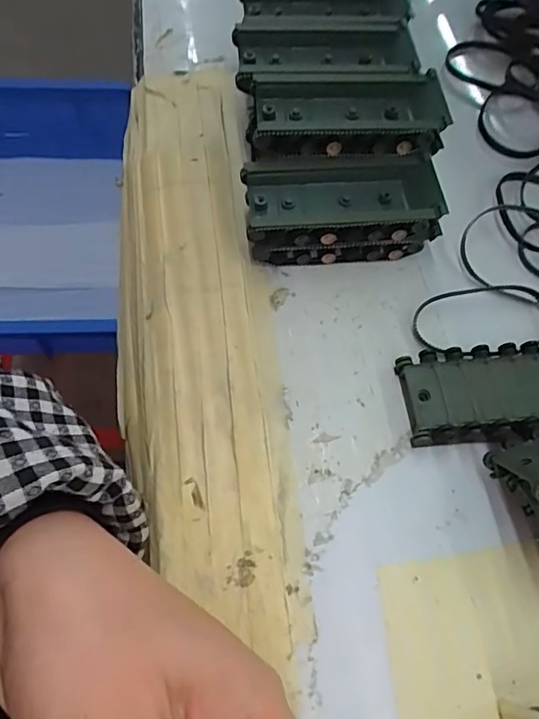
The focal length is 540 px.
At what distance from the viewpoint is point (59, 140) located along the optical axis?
729 mm

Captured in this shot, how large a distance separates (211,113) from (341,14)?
95mm

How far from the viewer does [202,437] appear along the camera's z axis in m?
0.243

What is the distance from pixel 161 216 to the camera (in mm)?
300

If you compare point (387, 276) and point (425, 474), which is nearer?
point (425, 474)

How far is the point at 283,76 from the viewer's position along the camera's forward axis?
11.51 inches

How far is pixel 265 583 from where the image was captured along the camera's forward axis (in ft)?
0.726

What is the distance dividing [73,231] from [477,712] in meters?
0.619

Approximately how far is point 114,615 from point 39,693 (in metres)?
0.024

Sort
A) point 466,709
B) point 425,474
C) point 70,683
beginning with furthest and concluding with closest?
1. point 425,474
2. point 466,709
3. point 70,683

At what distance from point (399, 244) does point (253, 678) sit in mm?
216

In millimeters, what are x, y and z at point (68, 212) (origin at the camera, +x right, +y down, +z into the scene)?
(-243, -178, 658)

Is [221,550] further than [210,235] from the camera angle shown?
No

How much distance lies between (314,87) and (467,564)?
0.818ft

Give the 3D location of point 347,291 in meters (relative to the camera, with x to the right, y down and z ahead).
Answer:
(0.042, -0.036, 0.289)

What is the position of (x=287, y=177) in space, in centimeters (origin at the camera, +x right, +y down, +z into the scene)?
(0.9, -9.5, 28.5)

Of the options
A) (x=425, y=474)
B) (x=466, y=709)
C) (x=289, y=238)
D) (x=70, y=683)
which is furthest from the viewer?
(x=289, y=238)

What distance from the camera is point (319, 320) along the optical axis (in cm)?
27.9

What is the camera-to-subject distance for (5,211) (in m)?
0.661

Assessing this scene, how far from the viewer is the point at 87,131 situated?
0.724 m

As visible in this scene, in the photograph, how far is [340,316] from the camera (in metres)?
0.281

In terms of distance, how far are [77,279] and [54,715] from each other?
54.7 centimetres

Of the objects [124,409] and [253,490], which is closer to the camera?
[253,490]
